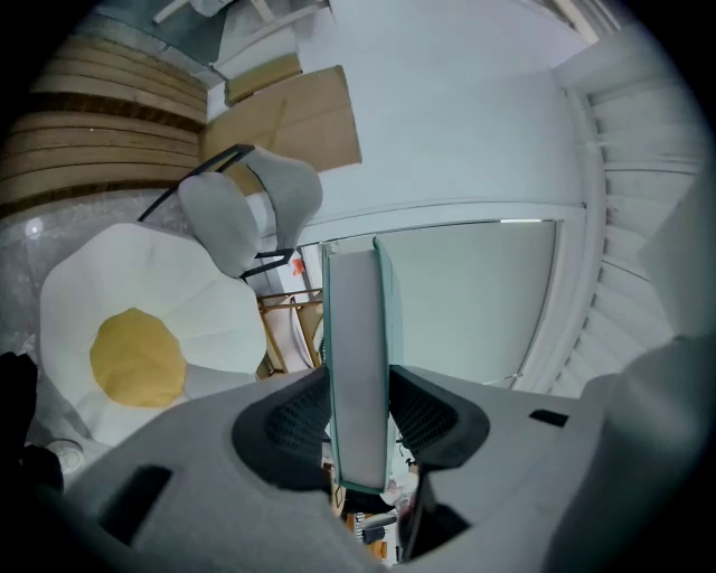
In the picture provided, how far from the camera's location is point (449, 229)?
40.39 inches

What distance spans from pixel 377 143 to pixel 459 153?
443 millimetres

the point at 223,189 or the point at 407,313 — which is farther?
the point at 407,313

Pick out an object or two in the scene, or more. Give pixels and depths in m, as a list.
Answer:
- book [356,325]: 0.104 m

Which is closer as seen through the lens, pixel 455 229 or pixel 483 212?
pixel 483 212

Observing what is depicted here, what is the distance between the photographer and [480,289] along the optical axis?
113.7 cm

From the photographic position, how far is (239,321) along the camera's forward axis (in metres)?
0.611

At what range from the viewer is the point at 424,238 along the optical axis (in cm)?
106.6

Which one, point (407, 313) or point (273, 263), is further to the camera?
point (407, 313)

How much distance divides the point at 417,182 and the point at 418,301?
0.808 m

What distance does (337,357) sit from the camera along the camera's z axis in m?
0.102

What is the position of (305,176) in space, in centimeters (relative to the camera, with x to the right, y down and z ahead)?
(-25.2, -53.5, 72.0)

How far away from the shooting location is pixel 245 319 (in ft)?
2.050

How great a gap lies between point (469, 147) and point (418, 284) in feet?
3.026

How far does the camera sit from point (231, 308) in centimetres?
57.2

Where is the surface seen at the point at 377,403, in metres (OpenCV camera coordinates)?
(0.013, 0.077, 0.097)

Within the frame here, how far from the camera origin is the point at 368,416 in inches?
3.81

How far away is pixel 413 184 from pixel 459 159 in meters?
0.304
